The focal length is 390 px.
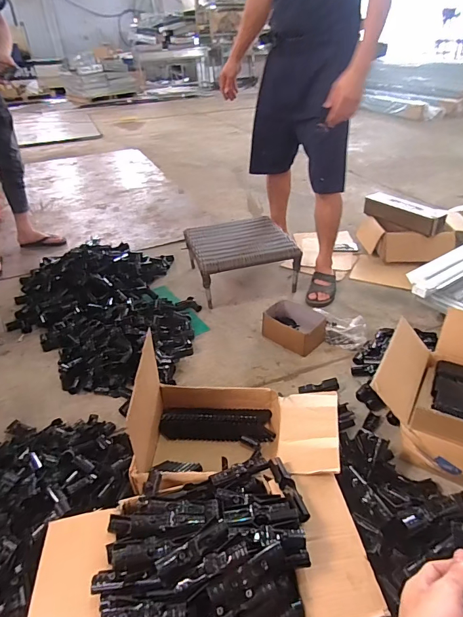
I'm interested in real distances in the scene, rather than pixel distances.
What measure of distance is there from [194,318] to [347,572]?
3.136 ft

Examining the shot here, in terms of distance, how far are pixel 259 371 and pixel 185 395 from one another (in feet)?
0.986

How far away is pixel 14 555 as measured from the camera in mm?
762

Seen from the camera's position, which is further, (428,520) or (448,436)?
(448,436)

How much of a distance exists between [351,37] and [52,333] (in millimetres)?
1384

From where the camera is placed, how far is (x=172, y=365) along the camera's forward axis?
124.3 cm

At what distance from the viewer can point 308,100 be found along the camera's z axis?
1.342 metres

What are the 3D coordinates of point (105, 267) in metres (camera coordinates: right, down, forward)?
(-0.529, -0.172, 1.626)

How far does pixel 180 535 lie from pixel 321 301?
1062mm

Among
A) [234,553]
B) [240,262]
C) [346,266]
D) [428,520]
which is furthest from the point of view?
[346,266]

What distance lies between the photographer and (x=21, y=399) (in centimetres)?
117.8

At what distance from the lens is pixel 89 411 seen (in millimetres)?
1160

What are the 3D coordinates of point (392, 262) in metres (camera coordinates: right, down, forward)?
(0.726, -0.206, 1.749)

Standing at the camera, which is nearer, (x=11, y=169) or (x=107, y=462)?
(x=107, y=462)

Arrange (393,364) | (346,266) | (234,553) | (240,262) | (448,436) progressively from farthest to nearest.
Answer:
(346,266), (240,262), (393,364), (448,436), (234,553)

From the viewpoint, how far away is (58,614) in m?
0.629

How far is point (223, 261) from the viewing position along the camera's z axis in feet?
4.801

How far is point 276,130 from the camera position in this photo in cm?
147.9

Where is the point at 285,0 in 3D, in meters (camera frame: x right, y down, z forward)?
(0.168, -0.955, 1.203)

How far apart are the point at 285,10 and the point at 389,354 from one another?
1.101m

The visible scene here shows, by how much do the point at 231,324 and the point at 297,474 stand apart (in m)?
0.725

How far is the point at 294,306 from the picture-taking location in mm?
1438

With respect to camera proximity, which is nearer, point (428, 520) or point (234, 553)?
point (234, 553)
